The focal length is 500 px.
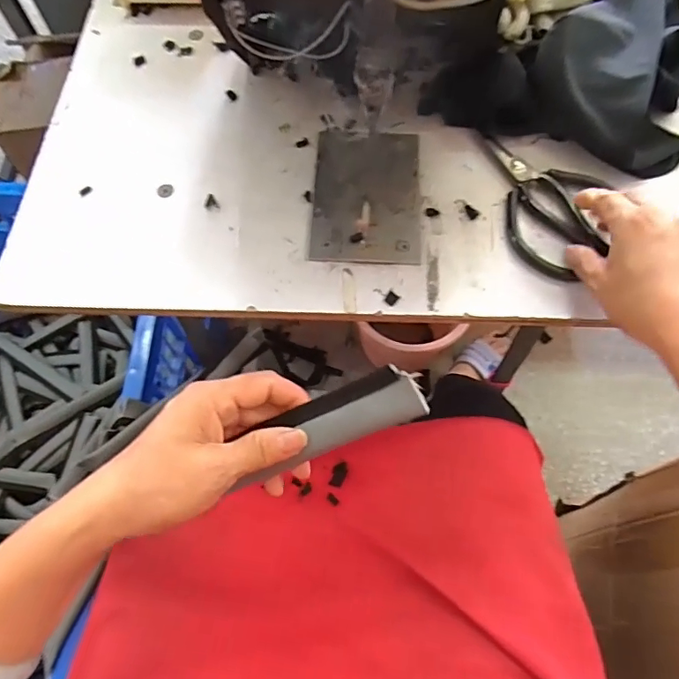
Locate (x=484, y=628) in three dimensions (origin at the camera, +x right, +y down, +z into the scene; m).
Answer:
(0.110, 0.219, 0.378)

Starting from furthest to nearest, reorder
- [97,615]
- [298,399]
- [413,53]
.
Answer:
[413,53] > [97,615] > [298,399]

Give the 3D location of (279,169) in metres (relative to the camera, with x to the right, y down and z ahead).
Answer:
(-0.054, -0.153, 0.450)

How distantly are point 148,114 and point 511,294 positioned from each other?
37.6 centimetres

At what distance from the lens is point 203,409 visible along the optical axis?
280mm

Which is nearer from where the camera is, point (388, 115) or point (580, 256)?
point (580, 256)

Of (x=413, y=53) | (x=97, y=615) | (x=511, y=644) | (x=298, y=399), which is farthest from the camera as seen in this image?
(x=413, y=53)

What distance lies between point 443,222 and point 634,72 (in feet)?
0.654

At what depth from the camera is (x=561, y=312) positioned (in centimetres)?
38.7

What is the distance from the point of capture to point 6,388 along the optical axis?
0.928 meters

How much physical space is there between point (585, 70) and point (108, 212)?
42.5 centimetres

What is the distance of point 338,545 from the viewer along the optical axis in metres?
0.460

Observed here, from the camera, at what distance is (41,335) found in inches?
39.59

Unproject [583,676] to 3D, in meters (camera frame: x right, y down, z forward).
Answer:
(0.178, 0.246, 0.364)

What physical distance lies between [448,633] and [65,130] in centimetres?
54.9

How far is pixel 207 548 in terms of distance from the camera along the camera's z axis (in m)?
0.460

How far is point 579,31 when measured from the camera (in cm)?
42.2

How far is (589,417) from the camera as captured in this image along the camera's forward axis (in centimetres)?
104.1

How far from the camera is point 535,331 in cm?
62.2

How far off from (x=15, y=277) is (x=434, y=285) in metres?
0.339

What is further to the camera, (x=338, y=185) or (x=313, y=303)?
(x=338, y=185)

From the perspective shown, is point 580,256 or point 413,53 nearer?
point 580,256

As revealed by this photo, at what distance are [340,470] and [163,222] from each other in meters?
0.283
